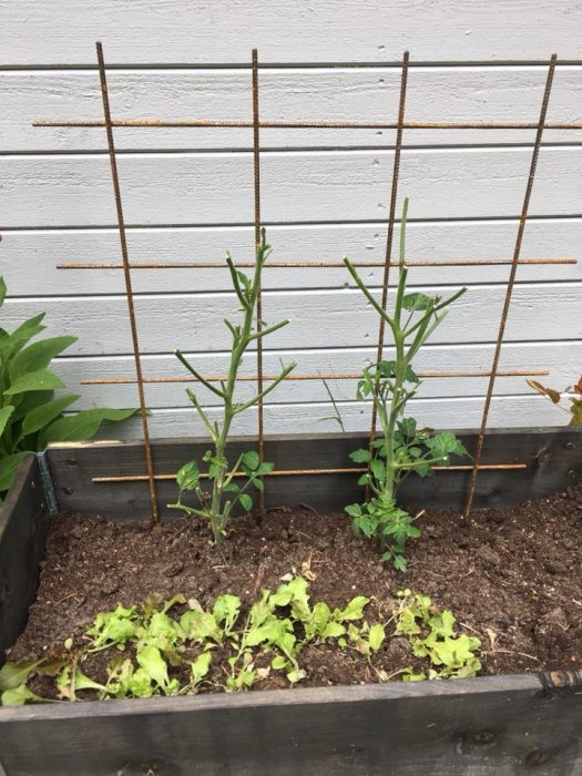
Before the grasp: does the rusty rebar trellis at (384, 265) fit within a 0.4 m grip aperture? No
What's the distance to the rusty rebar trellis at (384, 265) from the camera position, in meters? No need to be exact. 1.02
